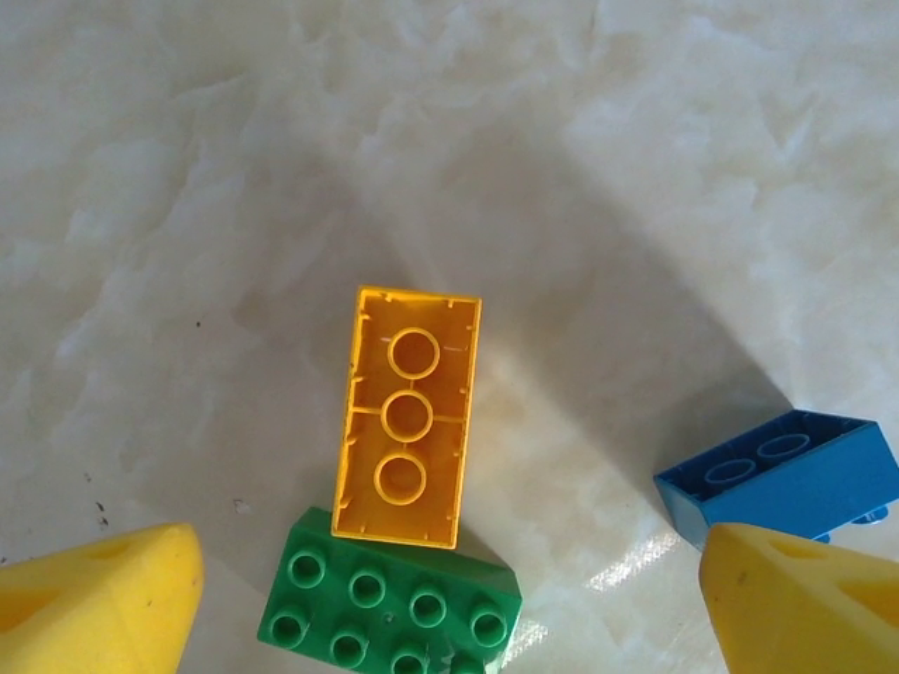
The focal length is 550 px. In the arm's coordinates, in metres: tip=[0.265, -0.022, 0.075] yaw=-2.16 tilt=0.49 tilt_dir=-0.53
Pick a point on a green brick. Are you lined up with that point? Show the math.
Green brick: pixel (386, 608)
Spot straight below the gripper: (457, 490)
Offset right in the image ≈ -0.018 m
Offset up in the image ≈ -0.030 m
Image right, in the arm's axes = (cos(yaw), sin(yaw)) = (cos(-2.16), sin(-2.16)) = (-0.556, -0.831)
Image up, in the arm's axes = (-sin(yaw), cos(yaw)) = (0.831, -0.556)
Move = offset right × image right + offset up × image up = -0.018 × (-0.556, -0.831) + (-0.030) × (0.831, -0.556) = (-0.015, 0.032) m
New position = tip + move = (0.265, -0.022) + (-0.015, 0.032) = (0.250, 0.010) m
Distance to move = √((-0.015)² + 0.032²) = 0.035 m
Lined up (within 0.02 m)? 0.035 ≥ 0.02, so no
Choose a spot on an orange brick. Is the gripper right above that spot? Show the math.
Orange brick: pixel (409, 413)
Spot straight below the gripper: (457, 490)
Offset right in the image ≈ -0.012 m
Offset up in the image ≈ 0.020 m
Image right, in the arm's axes = (cos(yaw), sin(yaw)) = (cos(-2.16), sin(-2.16)) = (-0.556, -0.831)
Image up, in the arm's axes = (-sin(yaw), cos(yaw)) = (0.831, -0.556)
Move = offset right × image right + offset up × image up = -0.012 × (-0.556, -0.831) + 0.020 × (0.831, -0.556) = (0.023, -0.001) m
New position = tip + move = (0.265, -0.022) + (0.023, -0.001) = (0.288, -0.023) m
Distance to move = √(0.023² + (-0.001)²) = 0.023 m
Lined up (within 0.02 m)? 0.023 ≥ 0.02, so no
